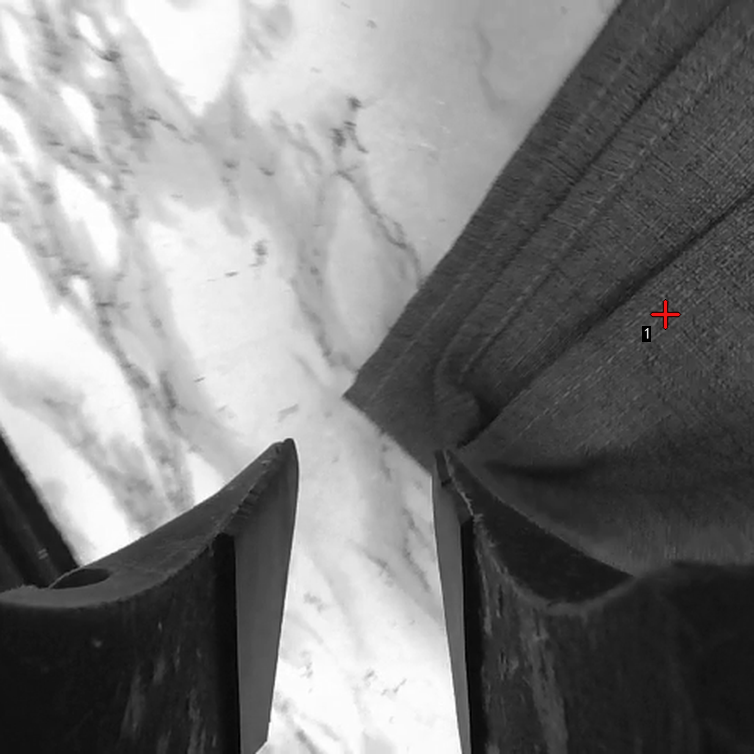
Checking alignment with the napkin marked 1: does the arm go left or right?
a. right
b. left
a.
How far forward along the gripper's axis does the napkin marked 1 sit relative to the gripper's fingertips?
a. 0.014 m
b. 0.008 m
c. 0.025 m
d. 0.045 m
c.
